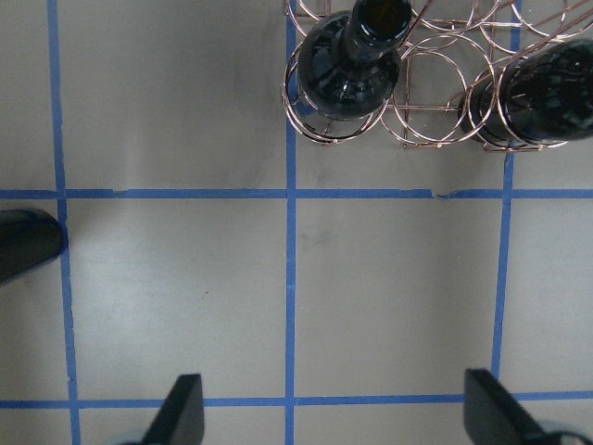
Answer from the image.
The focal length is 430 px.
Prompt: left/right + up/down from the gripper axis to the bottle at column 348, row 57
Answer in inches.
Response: 0.7 in to the right, then 5.8 in up

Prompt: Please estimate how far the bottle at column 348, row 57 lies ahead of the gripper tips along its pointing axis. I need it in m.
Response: about 0.106 m

